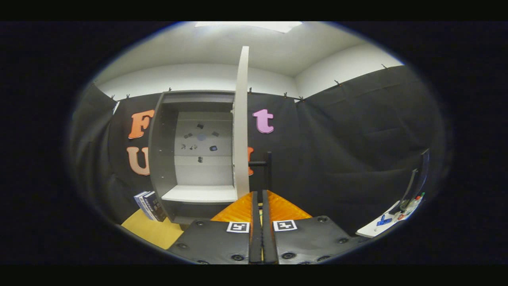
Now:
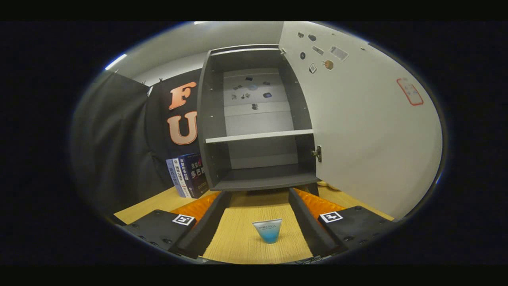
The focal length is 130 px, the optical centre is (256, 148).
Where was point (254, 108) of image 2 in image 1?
[200, 161]
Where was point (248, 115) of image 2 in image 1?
[194, 166]
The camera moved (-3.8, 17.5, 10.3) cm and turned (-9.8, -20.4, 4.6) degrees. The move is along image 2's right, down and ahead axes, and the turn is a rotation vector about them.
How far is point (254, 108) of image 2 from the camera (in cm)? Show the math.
In image 1: (200, 161)
Lens distortion: too large to triangulate
Depth ≈ 55.1 cm
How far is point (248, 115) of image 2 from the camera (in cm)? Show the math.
In image 1: (194, 166)
Lens distortion: too large to triangulate
Depth ≈ 55.3 cm
